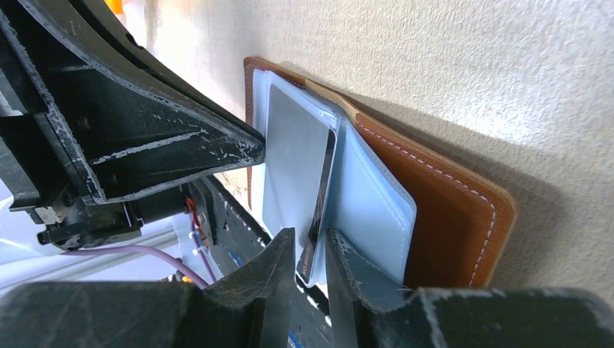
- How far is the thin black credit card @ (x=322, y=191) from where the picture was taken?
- 13.4 centimetres or so.
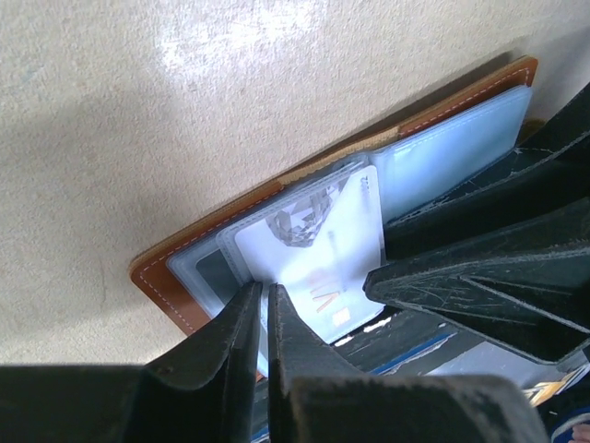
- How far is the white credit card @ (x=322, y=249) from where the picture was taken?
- 15.1 centimetres or so.
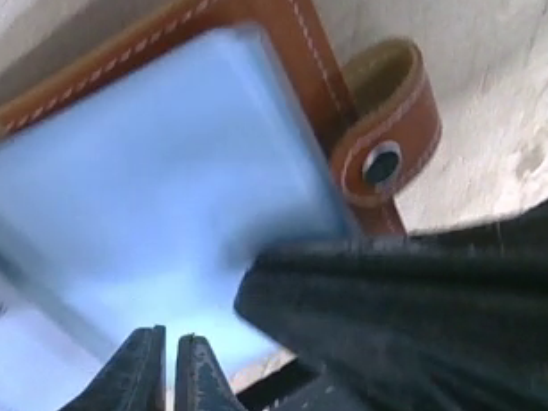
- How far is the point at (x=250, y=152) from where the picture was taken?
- 14.0 centimetres or so.
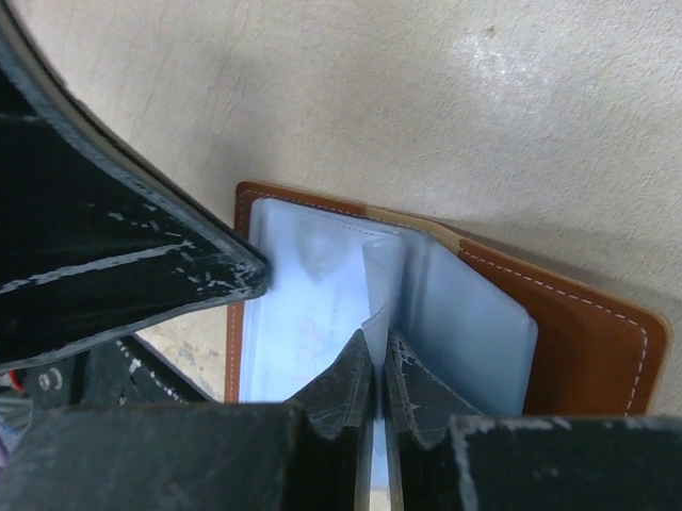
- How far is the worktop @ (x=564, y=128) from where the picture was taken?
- 11.9 centimetres or so.
